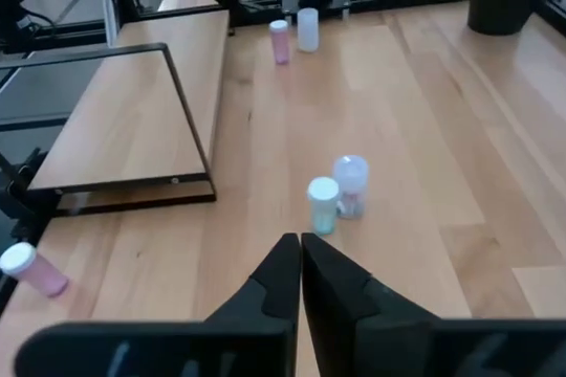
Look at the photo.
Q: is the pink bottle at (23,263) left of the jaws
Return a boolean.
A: true
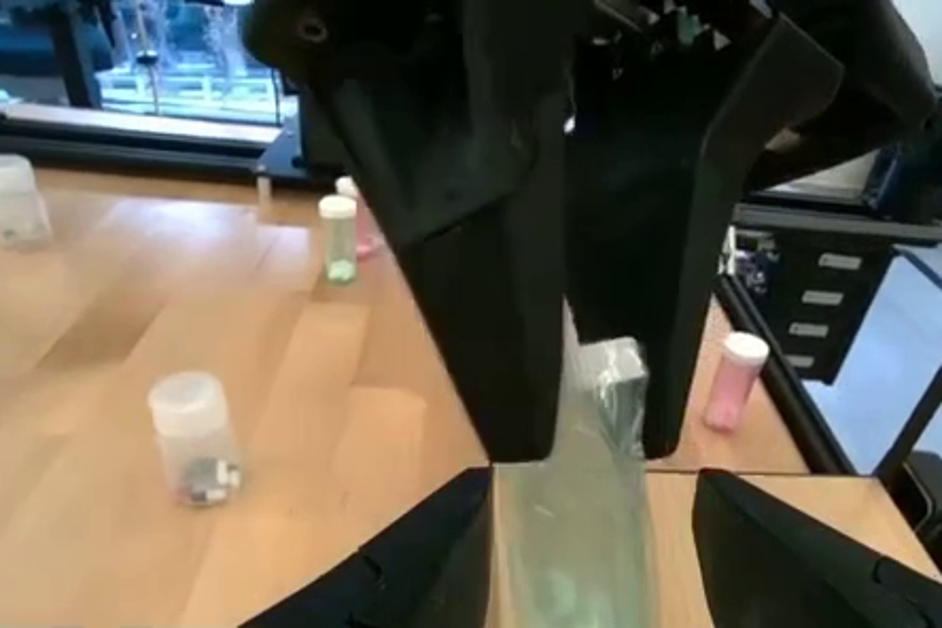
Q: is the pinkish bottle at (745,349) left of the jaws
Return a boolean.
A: false
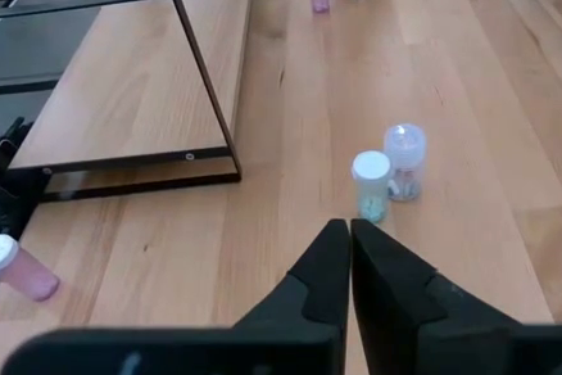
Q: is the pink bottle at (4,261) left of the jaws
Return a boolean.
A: true
